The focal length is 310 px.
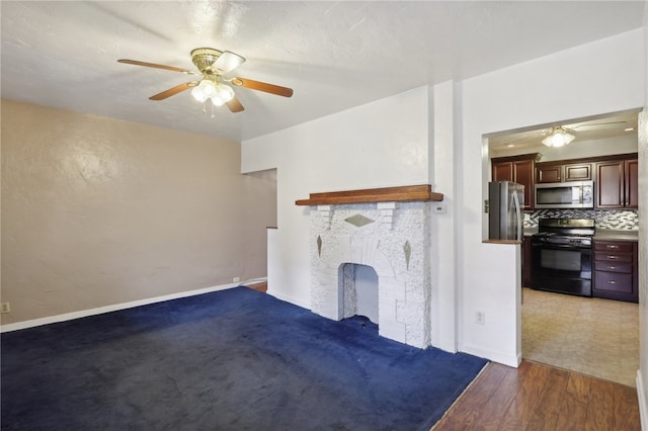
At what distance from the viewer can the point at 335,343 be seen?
10.4ft

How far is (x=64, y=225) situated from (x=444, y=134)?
4.61 m

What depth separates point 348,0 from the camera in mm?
1861

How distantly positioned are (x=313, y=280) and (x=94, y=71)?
10.4 feet

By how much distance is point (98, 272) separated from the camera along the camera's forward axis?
4.12 metres

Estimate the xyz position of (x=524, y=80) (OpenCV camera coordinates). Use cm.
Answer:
(170, -114, 262)

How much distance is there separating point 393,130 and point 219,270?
3710 millimetres

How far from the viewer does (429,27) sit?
2.12 meters

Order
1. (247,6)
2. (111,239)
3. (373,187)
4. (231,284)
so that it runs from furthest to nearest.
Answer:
(231,284), (111,239), (373,187), (247,6)

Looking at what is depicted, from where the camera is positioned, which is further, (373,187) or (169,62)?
(373,187)

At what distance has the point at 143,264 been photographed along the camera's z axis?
450cm

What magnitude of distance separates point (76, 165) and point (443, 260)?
4.55m

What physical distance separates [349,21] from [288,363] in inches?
108

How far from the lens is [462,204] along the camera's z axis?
117 inches

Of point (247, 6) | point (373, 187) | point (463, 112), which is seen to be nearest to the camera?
point (247, 6)

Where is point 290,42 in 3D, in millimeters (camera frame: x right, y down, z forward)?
(-254, -1293, 2322)

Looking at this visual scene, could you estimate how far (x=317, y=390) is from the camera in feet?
7.72

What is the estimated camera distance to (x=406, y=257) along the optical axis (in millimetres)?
3156

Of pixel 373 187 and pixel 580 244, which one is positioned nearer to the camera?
pixel 373 187

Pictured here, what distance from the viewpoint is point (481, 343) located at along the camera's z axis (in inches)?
113

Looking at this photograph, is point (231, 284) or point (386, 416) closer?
point (386, 416)

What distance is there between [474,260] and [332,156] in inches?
81.0

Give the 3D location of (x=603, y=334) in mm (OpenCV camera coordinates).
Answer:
(3038, 1291, 3365)
